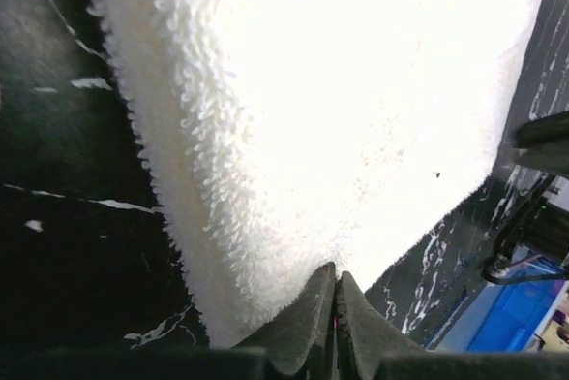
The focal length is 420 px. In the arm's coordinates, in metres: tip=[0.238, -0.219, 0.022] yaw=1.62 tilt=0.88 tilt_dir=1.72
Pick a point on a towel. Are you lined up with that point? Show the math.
Towel: pixel (319, 97)
Where the gripper would land if it went straight down: (318, 265)
Offset right in the picture ≈ 0.002 m
Offset up in the picture ≈ 0.067 m
Picture right, in the arm's axes = (cos(yaw), sin(yaw)) = (cos(1.62), sin(1.62)) = (-0.049, 0.999)
Picture up, in the arm's axes = (-sin(yaw), cos(yaw)) = (-0.999, -0.049)
Move = offset right × picture right + offset up × picture up = 0.002 × (-0.049, 0.999) + 0.067 × (-0.999, -0.049) = (-0.067, -0.001) m
New position = tip + move = (0.238, -0.219) + (-0.067, -0.001) = (0.171, -0.220) m
Length of the move = √((-0.067)² + (-0.001)²) = 0.067 m
Lined up (within 0.02 m)? 0.067 ≥ 0.02, so no
